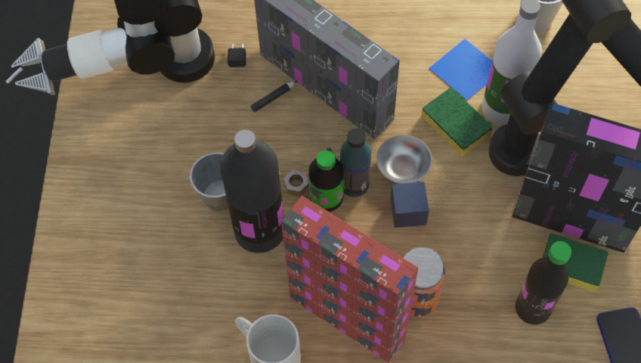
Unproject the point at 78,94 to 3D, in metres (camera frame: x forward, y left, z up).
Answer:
(1.870, 0.447, 0.160)

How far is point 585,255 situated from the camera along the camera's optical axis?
5.482ft

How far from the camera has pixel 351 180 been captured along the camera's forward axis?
5.610 feet

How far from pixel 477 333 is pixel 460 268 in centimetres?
11.5

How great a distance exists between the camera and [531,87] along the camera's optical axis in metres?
1.594

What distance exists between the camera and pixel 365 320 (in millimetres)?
1527

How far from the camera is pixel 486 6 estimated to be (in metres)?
1.951

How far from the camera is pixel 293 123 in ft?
6.018

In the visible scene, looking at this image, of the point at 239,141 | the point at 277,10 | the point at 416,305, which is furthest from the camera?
the point at 277,10

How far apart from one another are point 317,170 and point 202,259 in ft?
0.828

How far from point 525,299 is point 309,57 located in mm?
555

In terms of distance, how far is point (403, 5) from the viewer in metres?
1.954

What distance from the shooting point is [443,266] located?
1560 millimetres

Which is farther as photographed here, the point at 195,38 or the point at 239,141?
the point at 195,38

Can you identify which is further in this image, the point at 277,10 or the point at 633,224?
the point at 277,10

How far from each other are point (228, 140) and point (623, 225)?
0.696 metres

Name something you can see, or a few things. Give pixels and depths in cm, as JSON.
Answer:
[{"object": "bottle", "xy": [544, 285], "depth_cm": 151.9}, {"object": "mug", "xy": [270, 339], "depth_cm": 164.0}]

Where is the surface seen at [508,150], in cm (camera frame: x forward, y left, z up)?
(175.0, -32.5, 5.3)
